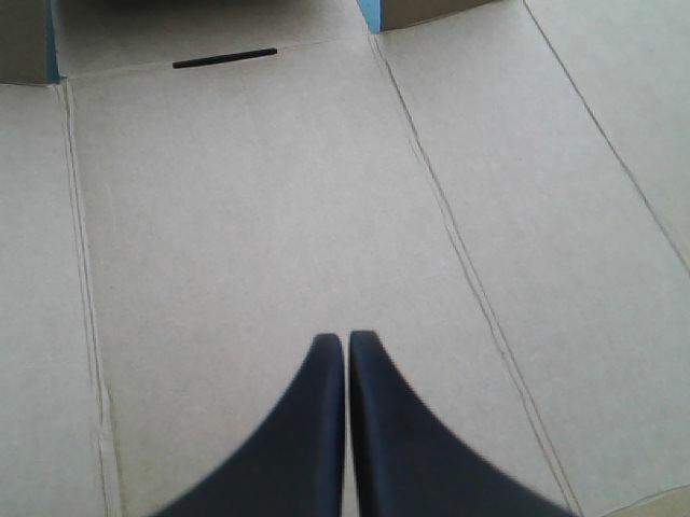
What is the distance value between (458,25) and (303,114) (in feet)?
0.45

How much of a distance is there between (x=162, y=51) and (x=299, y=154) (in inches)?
4.51

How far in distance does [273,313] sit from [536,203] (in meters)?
0.17

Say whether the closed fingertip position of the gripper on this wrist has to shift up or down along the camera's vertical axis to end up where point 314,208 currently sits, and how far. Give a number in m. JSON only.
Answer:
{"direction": "up", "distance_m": 0.045}

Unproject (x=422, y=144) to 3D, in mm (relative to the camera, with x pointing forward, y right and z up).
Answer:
(330, 50, 54)

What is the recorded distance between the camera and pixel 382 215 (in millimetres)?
305

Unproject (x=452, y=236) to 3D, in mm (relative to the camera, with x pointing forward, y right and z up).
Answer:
(304, 64, -2)

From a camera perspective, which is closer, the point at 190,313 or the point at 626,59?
the point at 190,313

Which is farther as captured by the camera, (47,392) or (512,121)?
(512,121)

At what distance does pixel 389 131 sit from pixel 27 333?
0.22 meters

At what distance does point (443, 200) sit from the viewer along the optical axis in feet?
1.03

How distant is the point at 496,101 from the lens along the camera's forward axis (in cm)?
35.1

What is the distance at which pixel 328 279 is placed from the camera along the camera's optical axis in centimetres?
28.5

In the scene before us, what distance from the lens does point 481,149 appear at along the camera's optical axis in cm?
33.3

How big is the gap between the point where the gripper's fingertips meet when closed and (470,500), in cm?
6.2

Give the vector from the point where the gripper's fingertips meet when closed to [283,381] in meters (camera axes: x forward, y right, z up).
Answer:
(0.142, -0.030, -0.042)

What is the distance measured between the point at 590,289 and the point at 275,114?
0.685 feet

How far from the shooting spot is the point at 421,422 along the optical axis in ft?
0.27

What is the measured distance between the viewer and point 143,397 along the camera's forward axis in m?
0.25

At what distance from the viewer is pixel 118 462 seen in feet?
0.79

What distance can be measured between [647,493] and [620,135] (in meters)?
0.21

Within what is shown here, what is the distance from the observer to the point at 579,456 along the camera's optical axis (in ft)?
0.85

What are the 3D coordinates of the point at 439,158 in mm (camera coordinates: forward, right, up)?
(326, 60, 45)

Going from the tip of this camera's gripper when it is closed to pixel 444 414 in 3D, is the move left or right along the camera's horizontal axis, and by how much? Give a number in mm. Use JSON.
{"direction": "right", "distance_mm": 49}
